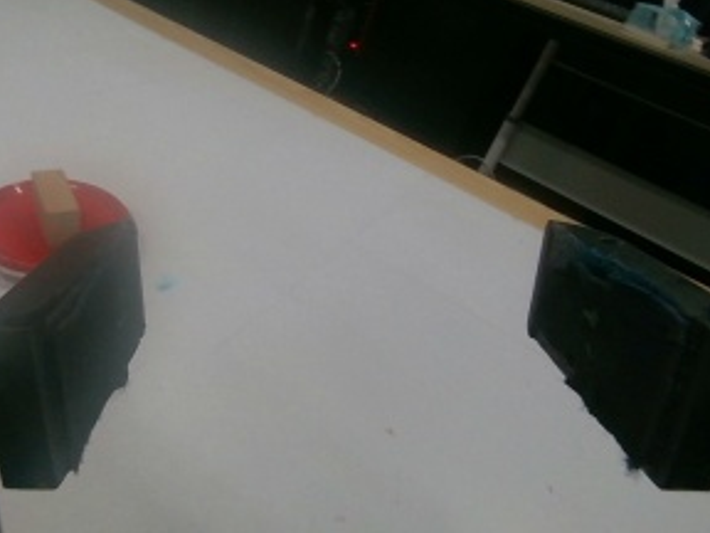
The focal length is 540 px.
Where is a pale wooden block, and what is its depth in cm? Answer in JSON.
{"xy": [55, 203], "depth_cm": 24.8}
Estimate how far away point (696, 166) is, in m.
1.444
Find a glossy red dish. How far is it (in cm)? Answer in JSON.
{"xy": [20, 230], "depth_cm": 26.2}
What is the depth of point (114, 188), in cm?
33.1
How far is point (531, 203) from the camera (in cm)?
50.6
